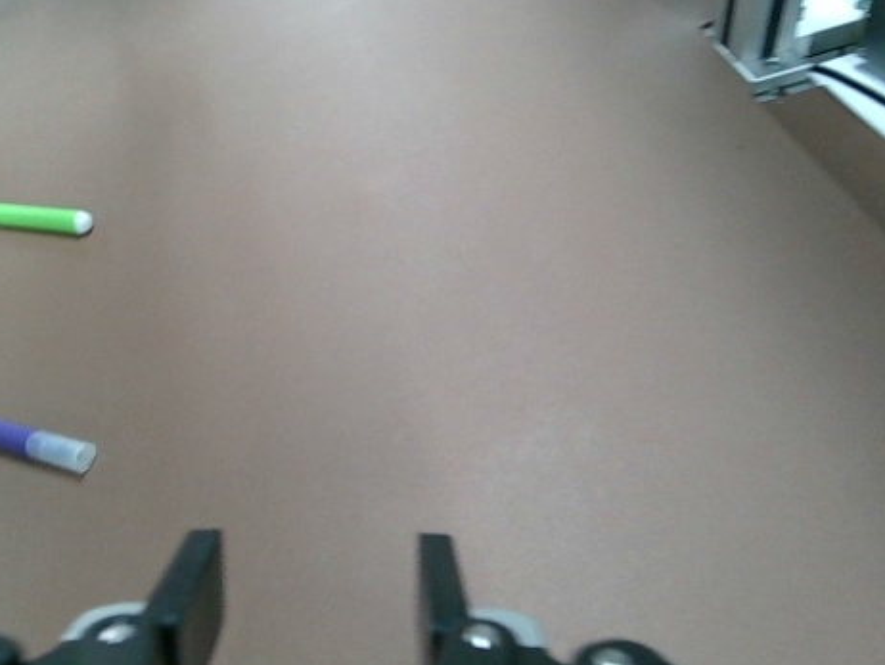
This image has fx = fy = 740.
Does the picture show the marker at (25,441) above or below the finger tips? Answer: above
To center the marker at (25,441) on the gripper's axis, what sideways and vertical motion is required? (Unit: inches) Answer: left 6.9 and down 1.6
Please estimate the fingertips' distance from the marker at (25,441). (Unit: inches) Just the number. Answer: 11.7
